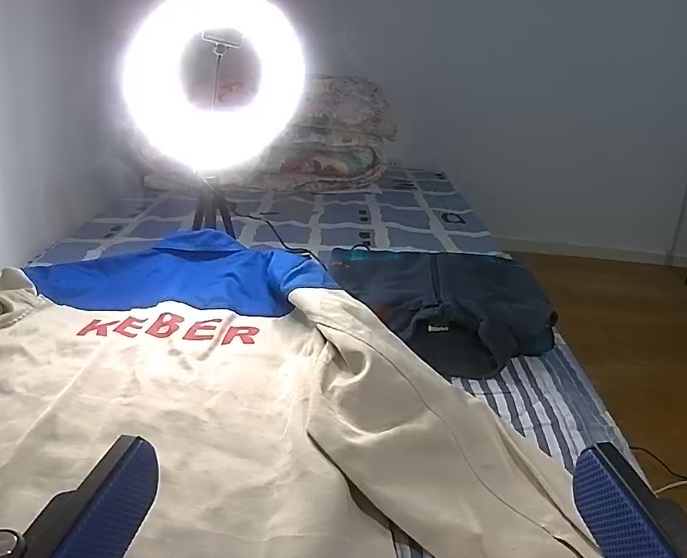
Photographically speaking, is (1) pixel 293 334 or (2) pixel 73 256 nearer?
(1) pixel 293 334

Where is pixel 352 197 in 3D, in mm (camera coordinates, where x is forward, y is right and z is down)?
(1344, 25, -218)

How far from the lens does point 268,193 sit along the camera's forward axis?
1335 millimetres

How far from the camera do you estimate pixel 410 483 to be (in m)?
0.38

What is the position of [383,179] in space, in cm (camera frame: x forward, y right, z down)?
(156.0, 12.6, -31.1)

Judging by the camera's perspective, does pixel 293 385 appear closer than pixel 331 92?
Yes

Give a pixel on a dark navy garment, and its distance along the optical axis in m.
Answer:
[438, 306], 0.615 m

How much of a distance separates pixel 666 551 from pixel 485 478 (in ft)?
1.14

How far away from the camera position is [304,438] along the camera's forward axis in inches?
17.39

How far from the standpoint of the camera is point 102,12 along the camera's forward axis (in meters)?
1.10

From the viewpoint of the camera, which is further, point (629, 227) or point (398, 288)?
point (629, 227)

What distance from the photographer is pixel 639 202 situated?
200.6 cm

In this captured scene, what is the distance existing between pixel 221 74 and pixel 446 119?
1313 millimetres

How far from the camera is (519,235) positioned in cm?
207.6

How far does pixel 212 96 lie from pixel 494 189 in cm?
149.9

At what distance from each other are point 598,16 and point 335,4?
1.06 metres

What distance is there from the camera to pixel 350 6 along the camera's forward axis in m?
1.68

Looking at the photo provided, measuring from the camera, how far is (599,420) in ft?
1.66
